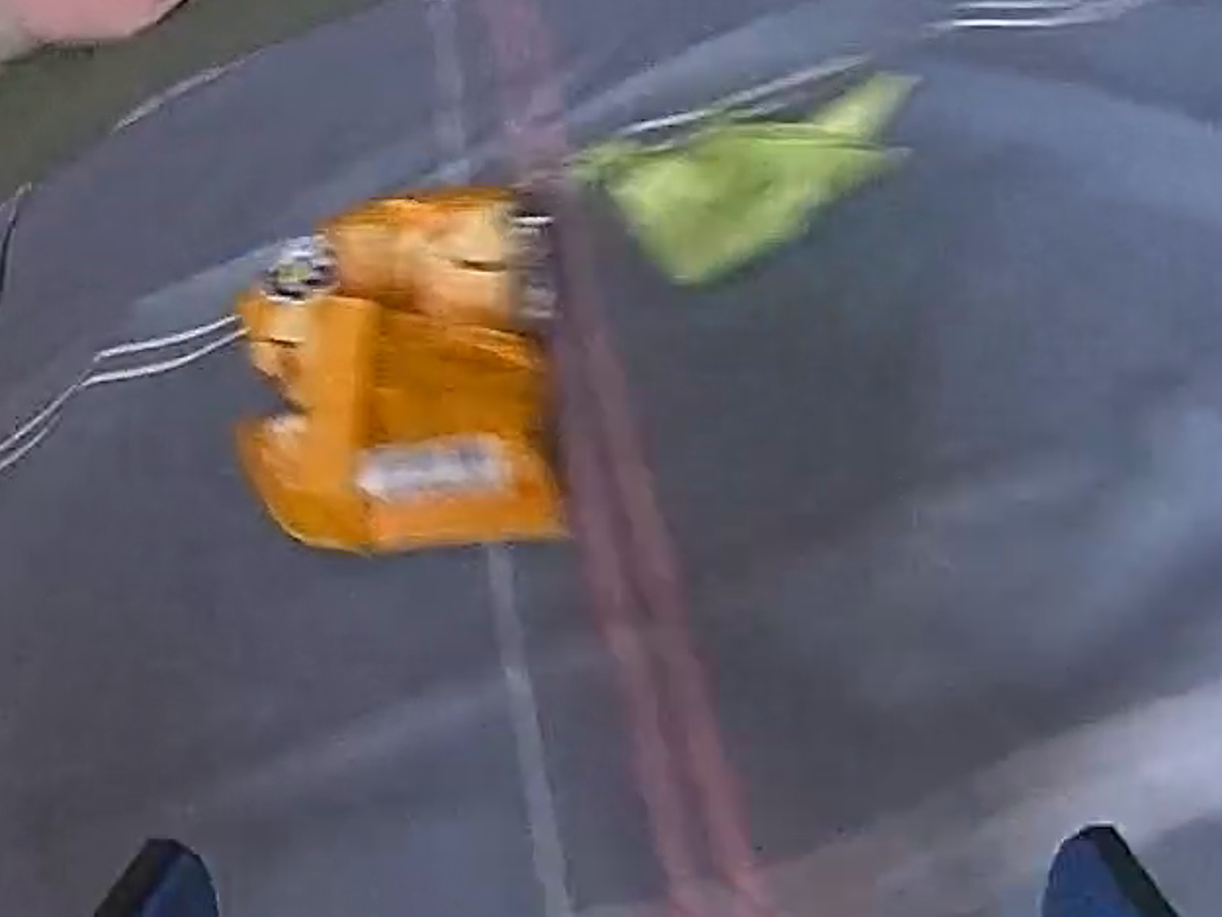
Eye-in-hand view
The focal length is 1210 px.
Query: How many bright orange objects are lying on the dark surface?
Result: There is one bright orange object on the dark surface.
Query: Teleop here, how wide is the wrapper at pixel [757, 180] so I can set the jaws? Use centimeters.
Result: 4.8 cm
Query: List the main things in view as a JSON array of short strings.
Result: ["orange object with a whitish patch", "yellow-green item", "dark grey surface", "reddish stripes", "thin white lines", "two dark blue gripper tips"]
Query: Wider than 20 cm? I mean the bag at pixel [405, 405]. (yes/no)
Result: no
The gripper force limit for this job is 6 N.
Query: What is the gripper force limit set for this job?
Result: 6 N
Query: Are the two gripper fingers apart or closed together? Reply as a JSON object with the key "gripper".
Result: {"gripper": "apart"}
